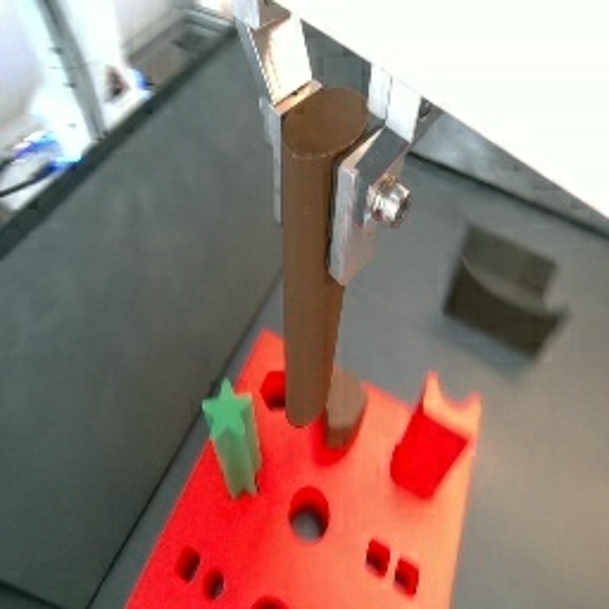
(1) Of the two, the surface at 455,400 and the surface at 429,198, which is closest to the camera?
1. the surface at 455,400
2. the surface at 429,198
Solution: 1. the surface at 455,400
(2) how much further back is the surface at 184,393 compared to the surface at 17,510
1. 196mm
2. 103mm
Solution: 2. 103mm
(3) Could you estimate how far the surface at 70,153 is from the camera?
1. 1082mm
2. 526mm
3. 754mm
4. 366mm
Solution: 2. 526mm
(4) Estimate the distance from the camera to the surface at 534,576.
1. 1475mm
2. 167mm
3. 714mm
4. 345mm
Solution: 4. 345mm
(5) What is the distance between the camera and the surface at 441,434?
1. 263mm
2. 487mm
Solution: 1. 263mm
